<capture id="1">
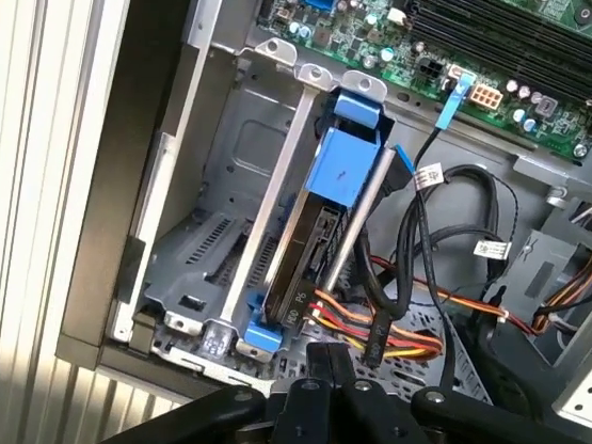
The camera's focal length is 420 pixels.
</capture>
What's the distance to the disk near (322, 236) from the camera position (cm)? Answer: about 18 cm
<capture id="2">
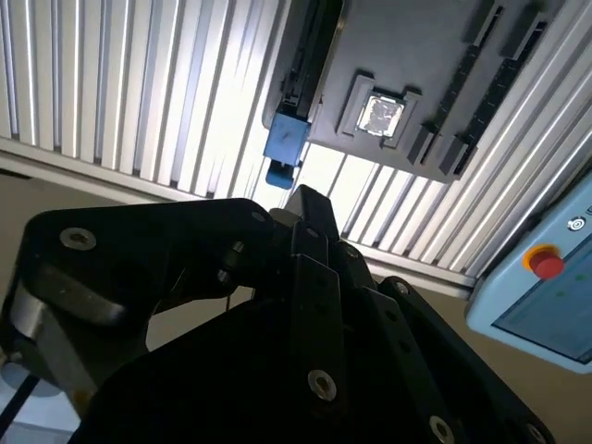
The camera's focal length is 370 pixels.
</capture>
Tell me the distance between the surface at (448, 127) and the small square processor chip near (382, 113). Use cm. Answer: about 7 cm
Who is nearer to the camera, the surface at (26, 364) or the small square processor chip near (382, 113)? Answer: the surface at (26, 364)
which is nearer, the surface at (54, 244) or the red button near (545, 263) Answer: the surface at (54, 244)
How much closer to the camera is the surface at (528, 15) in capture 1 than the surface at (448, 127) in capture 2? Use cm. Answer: 7 cm
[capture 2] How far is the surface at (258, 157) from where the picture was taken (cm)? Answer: about 38 cm
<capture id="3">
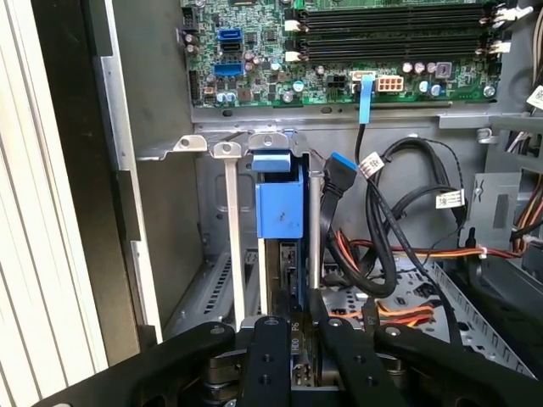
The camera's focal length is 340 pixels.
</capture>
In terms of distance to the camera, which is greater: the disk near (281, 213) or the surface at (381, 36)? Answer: the surface at (381, 36)
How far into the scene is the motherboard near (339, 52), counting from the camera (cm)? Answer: about 25 cm
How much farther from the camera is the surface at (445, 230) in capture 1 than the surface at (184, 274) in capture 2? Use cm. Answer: 21 cm
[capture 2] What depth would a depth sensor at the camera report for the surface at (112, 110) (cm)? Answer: about 35 cm
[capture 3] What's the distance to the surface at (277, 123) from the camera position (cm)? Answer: about 29 cm
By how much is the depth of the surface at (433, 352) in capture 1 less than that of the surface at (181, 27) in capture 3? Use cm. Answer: 5 cm
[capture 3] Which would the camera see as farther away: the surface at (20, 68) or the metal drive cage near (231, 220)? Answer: the surface at (20, 68)
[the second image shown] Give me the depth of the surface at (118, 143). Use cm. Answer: about 37 cm
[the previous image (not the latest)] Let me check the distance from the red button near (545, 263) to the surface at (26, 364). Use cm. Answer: about 44 cm
